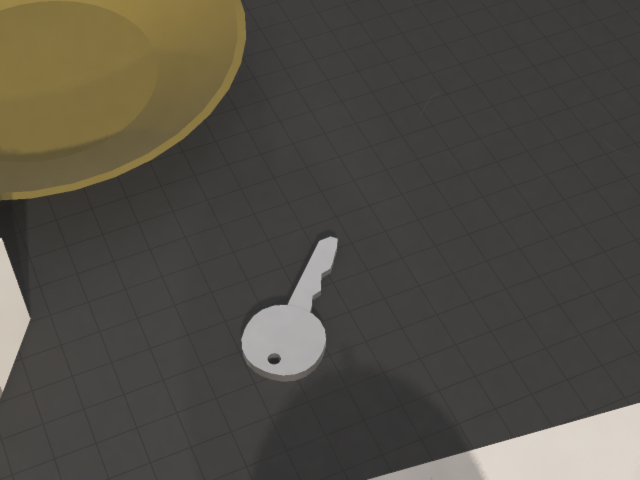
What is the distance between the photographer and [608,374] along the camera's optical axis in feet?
1.106

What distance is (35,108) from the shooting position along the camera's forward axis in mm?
402

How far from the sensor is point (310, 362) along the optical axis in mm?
336

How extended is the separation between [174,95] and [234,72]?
1.02 inches

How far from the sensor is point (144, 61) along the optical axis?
16.44 inches

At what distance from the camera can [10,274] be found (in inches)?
12.92

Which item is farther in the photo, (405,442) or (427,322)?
(427,322)

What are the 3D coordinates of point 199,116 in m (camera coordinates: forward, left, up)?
(0.373, 0.040, 0.041)

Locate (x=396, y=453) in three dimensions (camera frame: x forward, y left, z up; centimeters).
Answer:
(32.1, -2.2, -6.1)

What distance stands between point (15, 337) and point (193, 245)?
0.064 metres

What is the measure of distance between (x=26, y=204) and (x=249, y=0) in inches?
5.01

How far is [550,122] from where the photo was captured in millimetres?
403

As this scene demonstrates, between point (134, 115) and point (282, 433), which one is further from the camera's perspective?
point (134, 115)

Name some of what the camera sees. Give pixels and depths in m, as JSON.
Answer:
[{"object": "key", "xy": [291, 326], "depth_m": 0.344}]

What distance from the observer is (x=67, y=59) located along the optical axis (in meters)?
0.418

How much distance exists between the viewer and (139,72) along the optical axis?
1.358 feet

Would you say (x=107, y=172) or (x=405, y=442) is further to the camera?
(x=107, y=172)

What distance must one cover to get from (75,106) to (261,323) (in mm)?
116
